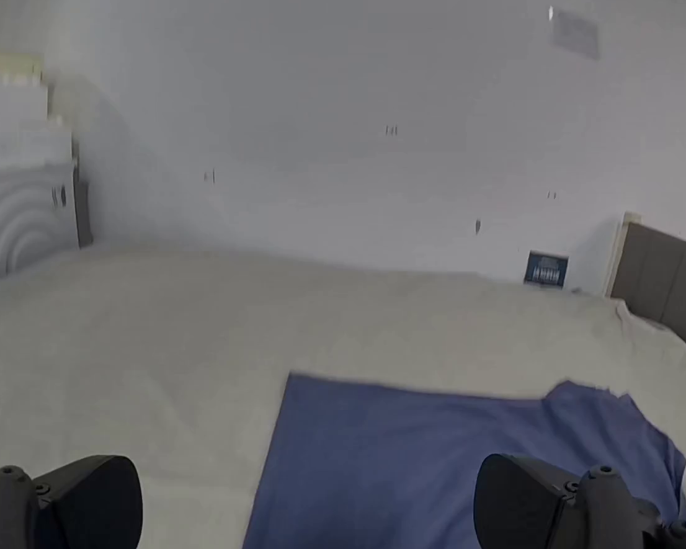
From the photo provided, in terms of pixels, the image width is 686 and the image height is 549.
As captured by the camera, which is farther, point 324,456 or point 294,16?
point 294,16

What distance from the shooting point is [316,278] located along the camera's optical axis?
39.55 inches

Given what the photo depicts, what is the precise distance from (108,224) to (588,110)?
199.5 cm

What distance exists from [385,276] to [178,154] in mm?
893

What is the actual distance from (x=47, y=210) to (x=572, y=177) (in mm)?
1953

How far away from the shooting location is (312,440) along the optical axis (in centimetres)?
41.5

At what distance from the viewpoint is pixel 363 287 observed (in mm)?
965

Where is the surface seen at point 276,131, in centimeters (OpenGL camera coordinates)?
(-22.4, 50.3, -114.8)

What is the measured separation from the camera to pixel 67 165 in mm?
1065

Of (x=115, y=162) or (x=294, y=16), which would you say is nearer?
(x=294, y=16)

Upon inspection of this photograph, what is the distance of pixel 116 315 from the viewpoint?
25.15 inches

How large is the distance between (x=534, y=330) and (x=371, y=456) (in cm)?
59.3

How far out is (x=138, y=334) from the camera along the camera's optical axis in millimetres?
588

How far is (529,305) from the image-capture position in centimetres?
94.7

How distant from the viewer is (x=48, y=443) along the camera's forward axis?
305 mm

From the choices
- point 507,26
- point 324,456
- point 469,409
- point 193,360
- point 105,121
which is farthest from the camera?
point 105,121

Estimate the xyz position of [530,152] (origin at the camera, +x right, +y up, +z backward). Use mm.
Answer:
(666, 432, -1096)

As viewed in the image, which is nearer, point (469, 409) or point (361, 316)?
point (469, 409)

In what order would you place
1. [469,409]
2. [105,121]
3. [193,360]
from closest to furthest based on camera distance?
[469,409]
[193,360]
[105,121]

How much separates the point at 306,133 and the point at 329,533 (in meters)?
1.139

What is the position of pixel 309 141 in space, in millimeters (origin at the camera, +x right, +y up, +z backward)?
(-107, 460, -1151)

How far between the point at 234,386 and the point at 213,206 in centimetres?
92.1

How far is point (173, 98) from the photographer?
1128 mm
